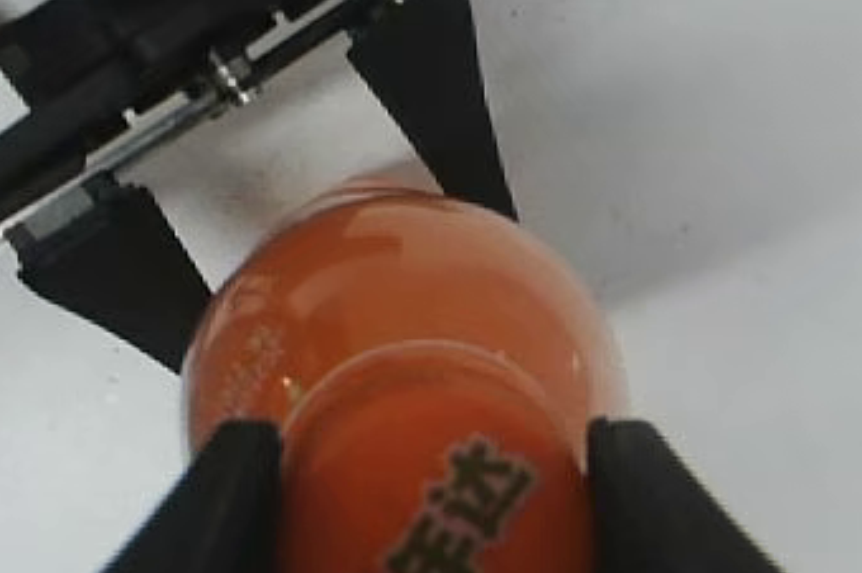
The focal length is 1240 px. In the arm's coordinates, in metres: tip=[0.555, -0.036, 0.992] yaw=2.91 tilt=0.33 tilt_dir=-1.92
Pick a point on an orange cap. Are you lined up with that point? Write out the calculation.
Orange cap: at (434, 556)
Where the gripper would land: (438, 524)
Gap right in the image: about -0.002 m
Gap up in the image: about 0.003 m
Image right, in the arm's axes = (cos(yaw), sin(yaw)) = (cos(2.91), sin(2.91)) = (-0.973, 0.230)
Image up, in the arm's axes = (-sin(yaw), cos(yaw)) = (-0.230, -0.973)
Move = gap right * image right + gap up * image up = -0.002 * (-0.973, 0.230) + 0.003 * (-0.230, -0.973) = (0.001, -0.003) m
Goal = tip + move = (0.555, -0.036) + (0.001, -0.003) = (0.556, -0.039) m
Distance to move = sqrt(0.001^2 + (-0.003)^2) = 0.003 m
Lined up (within 0.02 m)? 0.003 < 0.02, so yes
